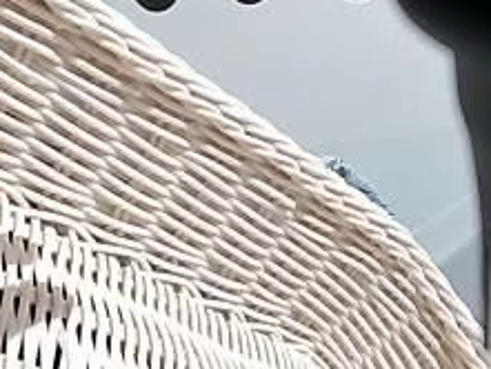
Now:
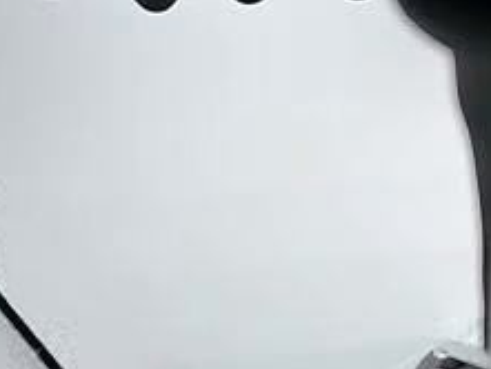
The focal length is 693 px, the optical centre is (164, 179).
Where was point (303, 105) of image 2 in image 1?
out of view
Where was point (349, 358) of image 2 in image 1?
out of view
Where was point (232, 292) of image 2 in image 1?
[393, 67]
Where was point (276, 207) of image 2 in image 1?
out of view
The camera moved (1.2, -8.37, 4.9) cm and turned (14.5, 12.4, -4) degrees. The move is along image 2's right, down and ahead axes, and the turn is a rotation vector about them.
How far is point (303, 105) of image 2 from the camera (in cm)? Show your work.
Match in image 1: out of view, so can't triangulate
Estimated depth: about 174.0 cm
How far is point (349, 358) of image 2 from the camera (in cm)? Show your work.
Match in image 1: out of view, so can't triangulate
Estimated depth: about 177.1 cm
